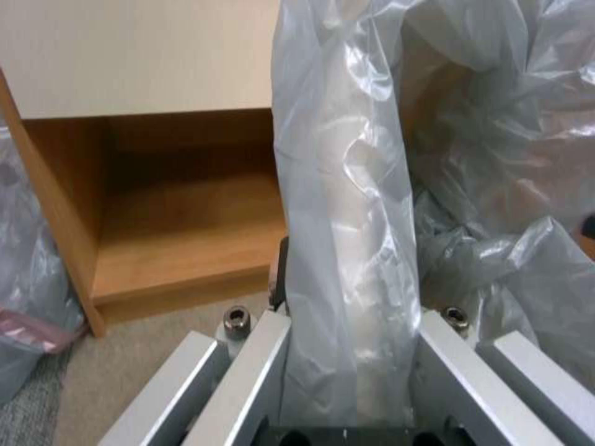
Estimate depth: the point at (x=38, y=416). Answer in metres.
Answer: about 0.387 m
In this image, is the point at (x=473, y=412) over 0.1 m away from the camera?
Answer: no
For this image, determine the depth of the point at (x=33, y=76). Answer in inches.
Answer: about 10.6 in
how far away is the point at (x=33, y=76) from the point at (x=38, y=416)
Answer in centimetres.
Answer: about 32.6 cm
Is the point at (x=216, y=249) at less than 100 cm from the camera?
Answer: yes
